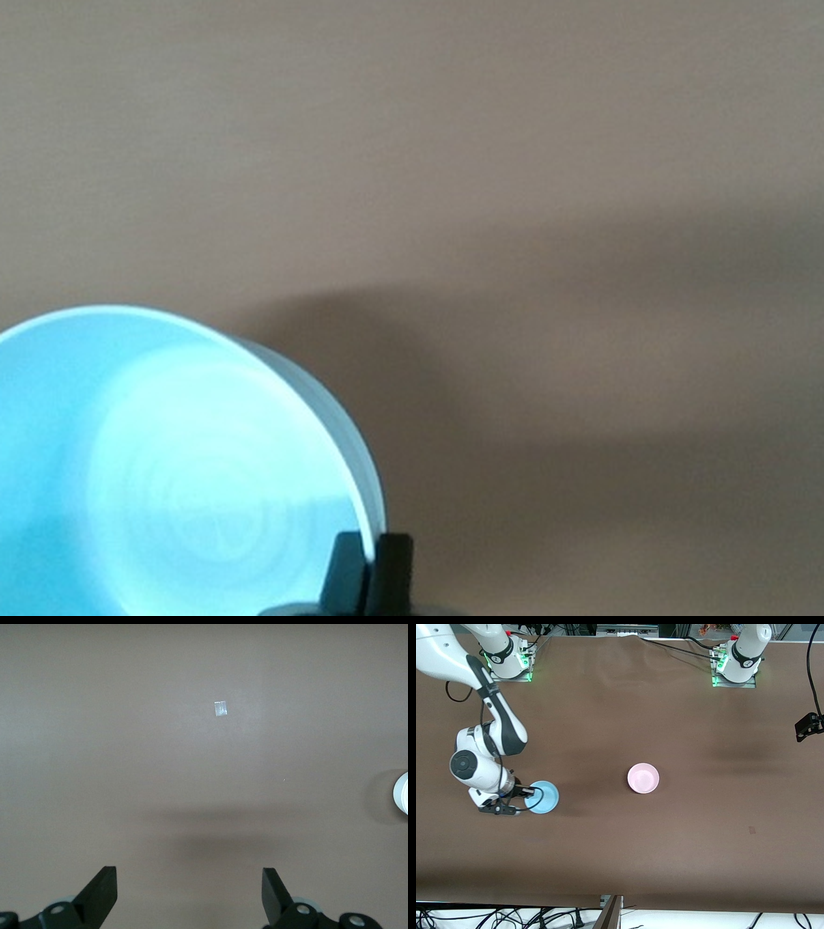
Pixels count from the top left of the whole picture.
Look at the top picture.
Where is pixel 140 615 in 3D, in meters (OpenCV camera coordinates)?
(-0.074, 0.084, 0.197)

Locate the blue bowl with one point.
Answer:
(103, 480)

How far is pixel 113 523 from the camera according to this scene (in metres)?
0.197

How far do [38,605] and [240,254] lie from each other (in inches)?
4.46

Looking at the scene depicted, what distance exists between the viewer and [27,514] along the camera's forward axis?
0.609 ft

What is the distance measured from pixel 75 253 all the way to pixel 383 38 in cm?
12.3

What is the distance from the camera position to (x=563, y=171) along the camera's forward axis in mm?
220

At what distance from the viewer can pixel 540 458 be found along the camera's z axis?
0.773 feet

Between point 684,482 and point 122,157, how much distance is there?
8.28 inches

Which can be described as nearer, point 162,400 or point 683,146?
point 162,400

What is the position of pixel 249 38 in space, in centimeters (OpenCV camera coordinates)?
(-5.0, -8.3, 22.3)

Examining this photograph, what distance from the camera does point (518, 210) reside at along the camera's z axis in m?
0.223

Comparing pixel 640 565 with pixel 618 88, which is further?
pixel 640 565

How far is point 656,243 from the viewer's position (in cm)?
22.1

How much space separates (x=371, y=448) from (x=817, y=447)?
0.144m

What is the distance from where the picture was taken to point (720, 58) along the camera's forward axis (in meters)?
0.211

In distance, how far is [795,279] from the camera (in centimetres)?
21.9

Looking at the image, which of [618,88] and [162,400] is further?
[618,88]
